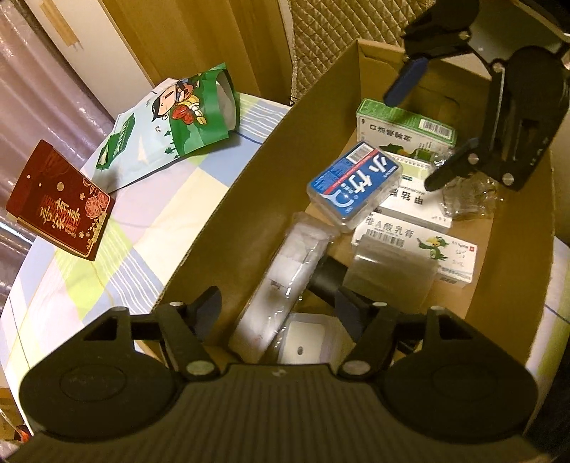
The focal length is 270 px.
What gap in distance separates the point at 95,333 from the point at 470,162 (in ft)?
0.659

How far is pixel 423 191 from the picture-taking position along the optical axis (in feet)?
0.771

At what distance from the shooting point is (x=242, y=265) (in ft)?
0.708

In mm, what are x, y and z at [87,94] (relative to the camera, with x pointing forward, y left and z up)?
(885, 895, 620)

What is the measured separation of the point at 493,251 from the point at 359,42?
0.246m

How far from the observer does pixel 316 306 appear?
0.240 metres

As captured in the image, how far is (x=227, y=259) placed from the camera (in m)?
0.192

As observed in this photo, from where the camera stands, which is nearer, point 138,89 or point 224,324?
point 224,324

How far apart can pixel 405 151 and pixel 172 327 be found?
28.1cm

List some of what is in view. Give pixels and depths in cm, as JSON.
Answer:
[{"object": "checked tablecloth", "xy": [150, 199], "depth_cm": 34.1}, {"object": "green snack pouch", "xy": [167, 125], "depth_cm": 32.2}, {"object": "blue floss-pick case", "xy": [355, 183], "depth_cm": 22.1}, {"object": "cardboard box", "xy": [228, 199], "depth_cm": 16.5}]

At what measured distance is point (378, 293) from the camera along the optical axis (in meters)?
0.201

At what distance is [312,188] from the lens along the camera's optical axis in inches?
9.12

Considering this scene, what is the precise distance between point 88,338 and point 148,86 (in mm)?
642

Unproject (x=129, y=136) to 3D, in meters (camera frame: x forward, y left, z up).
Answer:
(0.355, 0.237, 0.144)

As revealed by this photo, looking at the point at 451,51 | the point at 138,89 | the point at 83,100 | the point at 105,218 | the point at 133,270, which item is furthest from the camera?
the point at 83,100

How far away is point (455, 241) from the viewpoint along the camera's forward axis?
0.206m

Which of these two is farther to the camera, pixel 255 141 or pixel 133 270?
pixel 255 141

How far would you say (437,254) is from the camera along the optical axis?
0.679ft
